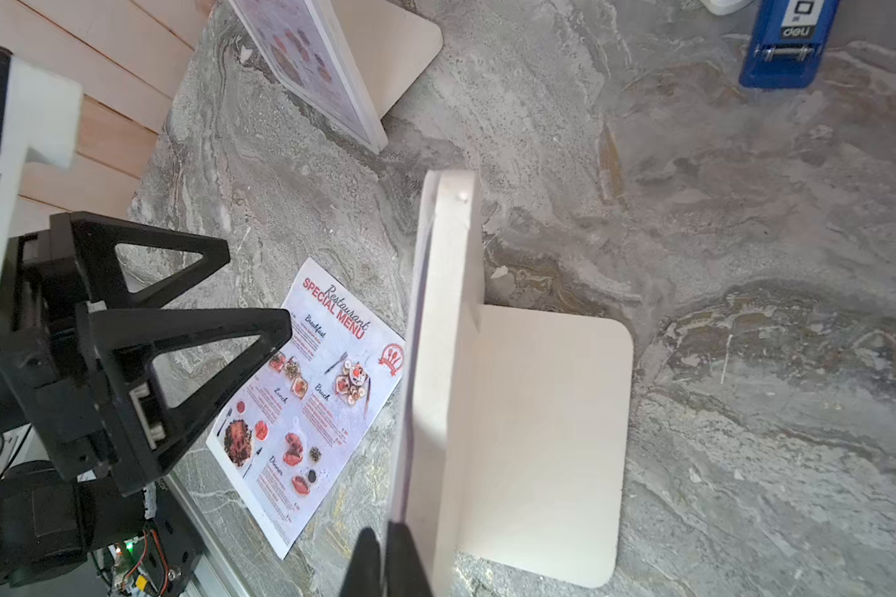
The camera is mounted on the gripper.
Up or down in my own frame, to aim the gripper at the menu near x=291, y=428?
Down
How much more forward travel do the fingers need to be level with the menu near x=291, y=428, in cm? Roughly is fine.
23 centimeters
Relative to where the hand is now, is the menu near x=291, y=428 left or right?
Left
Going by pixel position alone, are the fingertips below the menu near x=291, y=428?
Yes
